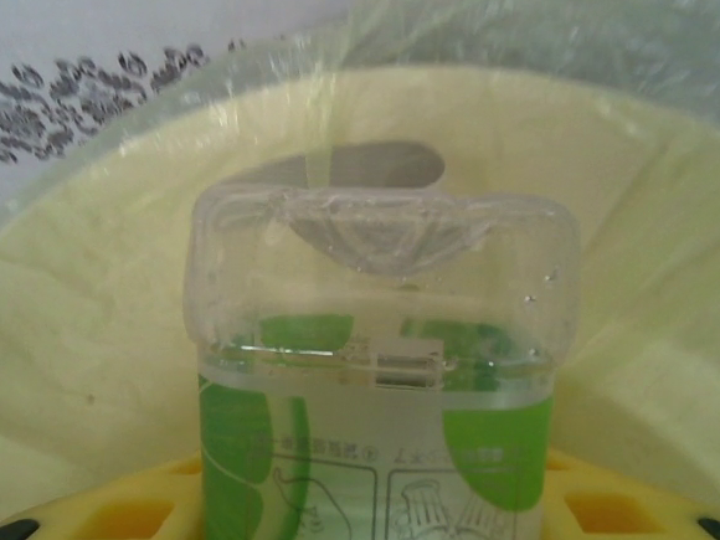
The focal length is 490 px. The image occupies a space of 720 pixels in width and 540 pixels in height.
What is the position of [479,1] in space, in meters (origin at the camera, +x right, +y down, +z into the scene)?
(0.034, -0.075, 0.138)

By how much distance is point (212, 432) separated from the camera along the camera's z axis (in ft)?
0.207

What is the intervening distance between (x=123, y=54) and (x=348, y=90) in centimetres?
17.3

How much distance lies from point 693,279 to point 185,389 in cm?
18.3

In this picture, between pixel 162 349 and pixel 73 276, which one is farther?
pixel 162 349

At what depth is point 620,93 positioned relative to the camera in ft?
0.415

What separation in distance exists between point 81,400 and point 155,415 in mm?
29

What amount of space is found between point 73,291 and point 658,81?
173 mm

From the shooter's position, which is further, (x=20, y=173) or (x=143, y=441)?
(x=20, y=173)

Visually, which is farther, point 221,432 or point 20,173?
point 20,173

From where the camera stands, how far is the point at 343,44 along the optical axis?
139mm

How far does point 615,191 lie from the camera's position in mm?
149

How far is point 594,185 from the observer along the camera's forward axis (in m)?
0.152

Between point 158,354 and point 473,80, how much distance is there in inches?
5.63

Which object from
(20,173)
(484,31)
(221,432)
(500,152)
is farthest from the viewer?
(20,173)

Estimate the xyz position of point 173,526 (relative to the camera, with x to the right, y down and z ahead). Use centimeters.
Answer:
(-2.4, 3.3, 6.2)

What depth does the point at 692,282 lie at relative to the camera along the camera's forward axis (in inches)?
5.88

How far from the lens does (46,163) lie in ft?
1.076

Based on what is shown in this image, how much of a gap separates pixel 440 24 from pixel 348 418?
0.393 feet

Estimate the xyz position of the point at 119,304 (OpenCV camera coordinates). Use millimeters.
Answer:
(-80, 12, 162)

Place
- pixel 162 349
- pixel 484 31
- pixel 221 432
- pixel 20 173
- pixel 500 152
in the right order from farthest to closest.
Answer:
1. pixel 20 173
2. pixel 162 349
3. pixel 500 152
4. pixel 484 31
5. pixel 221 432

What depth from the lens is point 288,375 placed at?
0.061 metres

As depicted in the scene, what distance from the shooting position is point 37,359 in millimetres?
149
